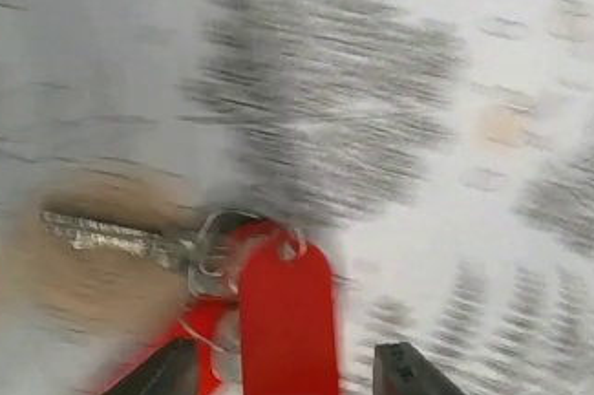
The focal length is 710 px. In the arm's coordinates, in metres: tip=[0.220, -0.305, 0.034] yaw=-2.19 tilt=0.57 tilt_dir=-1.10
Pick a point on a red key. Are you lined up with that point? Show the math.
Red key: pixel (284, 282)
Where the gripper would land: (276, 350)
Offset right in the picture ≈ 0.004 m
Offset up in the picture ≈ 0.012 m
Picture right, in the arm's axes = (cos(yaw), sin(yaw)) = (cos(-2.19), sin(-2.19)) = (-0.580, -0.814)
Picture up, in the arm's axes = (-sin(yaw), cos(yaw)) = (0.814, -0.580)
Move = offset right × picture right + offset up × picture up = 0.004 × (-0.580, -0.814) + 0.012 × (0.814, -0.580) = (0.007, -0.010) m
Target = tip + move = (0.220, -0.305) + (0.007, -0.010) = (0.227, -0.315) m
Distance to move = √(0.007² + (-0.010)²) = 0.012 m
Lined up (within 0.02 m)? 0.012 < 0.02, so yes
